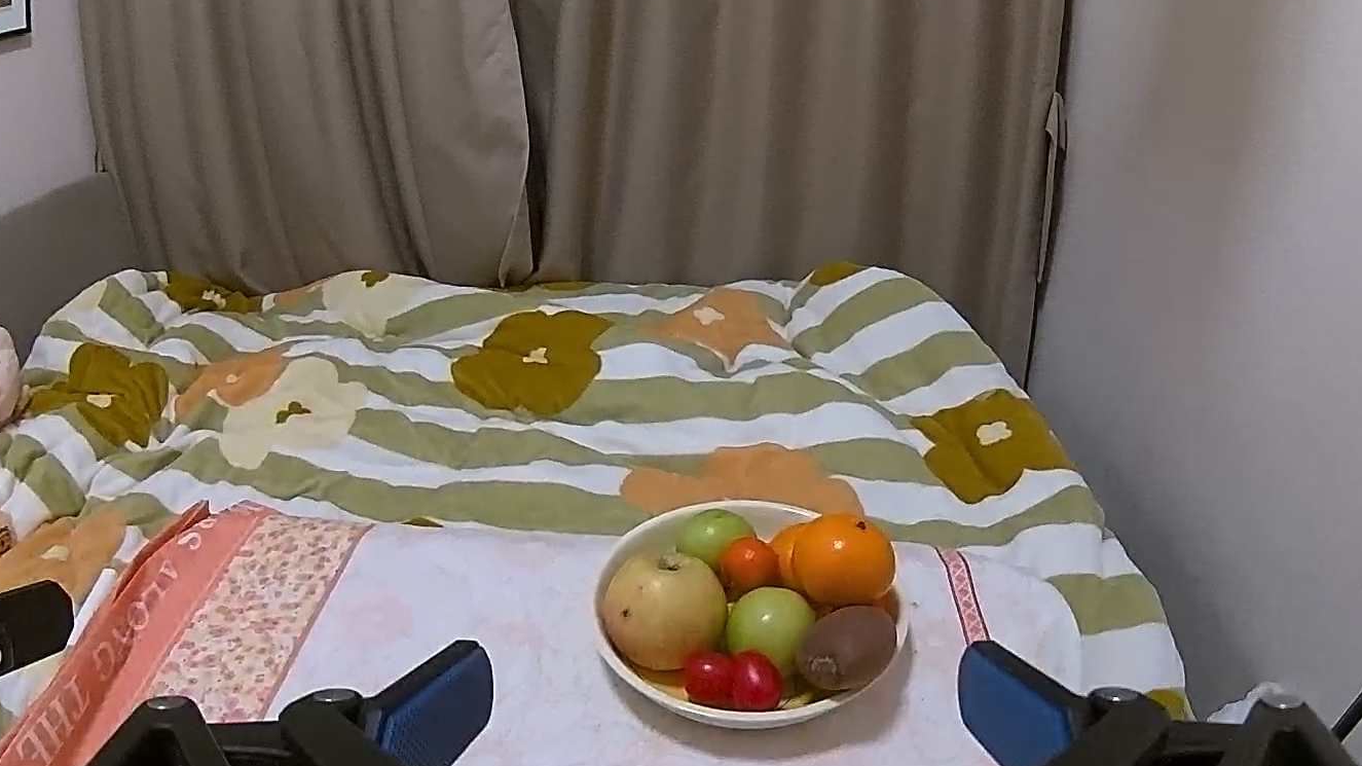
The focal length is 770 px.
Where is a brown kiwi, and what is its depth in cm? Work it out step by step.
Position in the image: (848, 645)
Endpoints: (819, 619), (875, 675)
Apparent span = sqrt((875 - 819)**2 + (675 - 619)**2) = 79 px
Real span ~ 4.3 cm
Distance = focal length * real span / apparent span = 770 * 4.3 / 79 = 41.9 cm
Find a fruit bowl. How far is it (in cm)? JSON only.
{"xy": [665, 687], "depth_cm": 44.3}
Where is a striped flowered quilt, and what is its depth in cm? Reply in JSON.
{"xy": [357, 394], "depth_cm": 109.3}
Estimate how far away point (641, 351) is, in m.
1.112
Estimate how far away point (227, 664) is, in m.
0.439
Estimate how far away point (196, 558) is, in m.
0.523
